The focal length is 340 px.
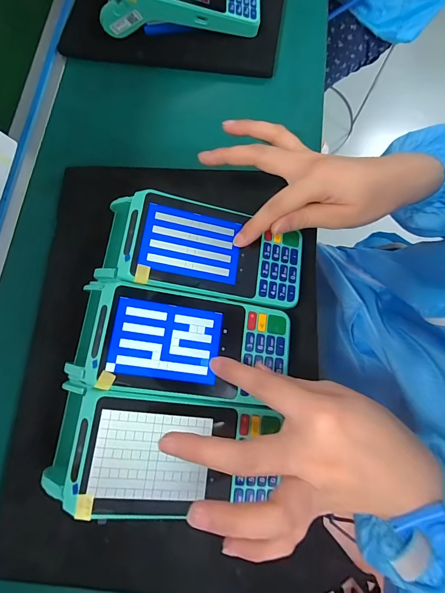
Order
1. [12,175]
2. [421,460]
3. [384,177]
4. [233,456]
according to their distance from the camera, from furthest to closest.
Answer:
[12,175] → [384,177] → [421,460] → [233,456]

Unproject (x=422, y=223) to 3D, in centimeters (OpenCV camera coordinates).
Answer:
(18.4, -7.0, 31.9)

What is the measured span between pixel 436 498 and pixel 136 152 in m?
0.374

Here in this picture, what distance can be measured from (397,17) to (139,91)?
568 millimetres

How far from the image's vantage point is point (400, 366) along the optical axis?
36.3 centimetres

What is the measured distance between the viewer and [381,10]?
58.9cm

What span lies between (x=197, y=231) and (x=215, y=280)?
0.138 ft

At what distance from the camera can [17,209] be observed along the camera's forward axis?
31.9 centimetres

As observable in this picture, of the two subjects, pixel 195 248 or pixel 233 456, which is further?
pixel 195 248

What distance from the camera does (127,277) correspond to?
24.7 centimetres

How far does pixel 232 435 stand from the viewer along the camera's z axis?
258 millimetres

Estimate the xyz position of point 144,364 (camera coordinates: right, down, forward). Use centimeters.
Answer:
(-5.6, 4.6, 24.6)

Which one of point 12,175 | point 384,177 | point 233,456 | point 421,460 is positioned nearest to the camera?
point 233,456

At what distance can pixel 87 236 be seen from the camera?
305mm

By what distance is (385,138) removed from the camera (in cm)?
172.4

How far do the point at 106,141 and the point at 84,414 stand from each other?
275 mm

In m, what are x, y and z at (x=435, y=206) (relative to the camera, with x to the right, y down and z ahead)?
(0.185, -0.081, 0.301)

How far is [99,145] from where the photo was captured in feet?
1.131

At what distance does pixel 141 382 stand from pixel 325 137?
48.59 inches

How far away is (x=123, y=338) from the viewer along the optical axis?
0.245 m

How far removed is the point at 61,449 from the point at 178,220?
20.5 cm

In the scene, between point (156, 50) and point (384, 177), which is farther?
point (156, 50)
